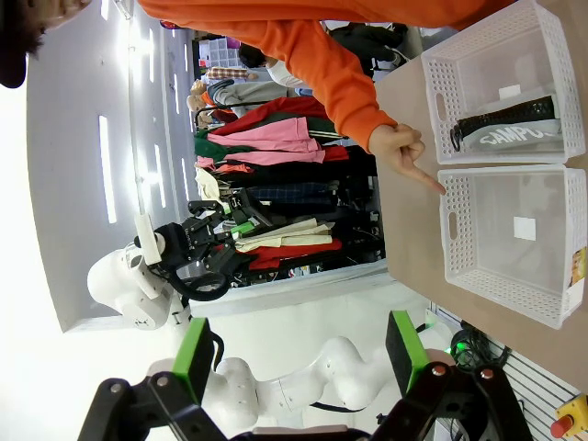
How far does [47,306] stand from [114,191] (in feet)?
5.561

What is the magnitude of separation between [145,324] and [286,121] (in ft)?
4.675

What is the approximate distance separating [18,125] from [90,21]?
1.714 metres

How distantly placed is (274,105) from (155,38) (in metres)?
4.535

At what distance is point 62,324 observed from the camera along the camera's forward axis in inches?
67.32

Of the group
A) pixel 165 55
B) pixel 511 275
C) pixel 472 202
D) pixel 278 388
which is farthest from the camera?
pixel 165 55

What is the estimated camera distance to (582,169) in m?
0.316

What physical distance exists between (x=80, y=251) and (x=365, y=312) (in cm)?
212.9

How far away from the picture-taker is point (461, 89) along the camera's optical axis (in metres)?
0.538

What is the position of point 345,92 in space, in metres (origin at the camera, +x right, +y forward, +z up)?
(0.082, 0.542, 0.233)

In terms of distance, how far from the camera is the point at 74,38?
211.1 cm

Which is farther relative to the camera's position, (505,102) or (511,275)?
(511,275)

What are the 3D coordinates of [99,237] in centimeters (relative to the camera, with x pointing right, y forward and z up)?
(-174.5, 257.6, -9.2)

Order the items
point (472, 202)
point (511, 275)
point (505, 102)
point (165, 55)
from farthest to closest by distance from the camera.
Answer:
point (165, 55) > point (472, 202) > point (511, 275) > point (505, 102)

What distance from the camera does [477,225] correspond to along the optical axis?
0.581 meters

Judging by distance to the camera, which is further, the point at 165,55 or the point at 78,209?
the point at 165,55

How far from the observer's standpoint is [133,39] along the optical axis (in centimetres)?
378.0

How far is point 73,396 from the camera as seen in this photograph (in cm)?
170.9

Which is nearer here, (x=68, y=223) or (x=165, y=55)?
(x=68, y=223)

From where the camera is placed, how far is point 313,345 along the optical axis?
79.40 inches

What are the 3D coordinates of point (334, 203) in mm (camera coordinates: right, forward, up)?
(224, 2028, 144)

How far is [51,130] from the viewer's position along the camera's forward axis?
184.8 centimetres

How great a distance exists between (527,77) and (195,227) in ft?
1.943
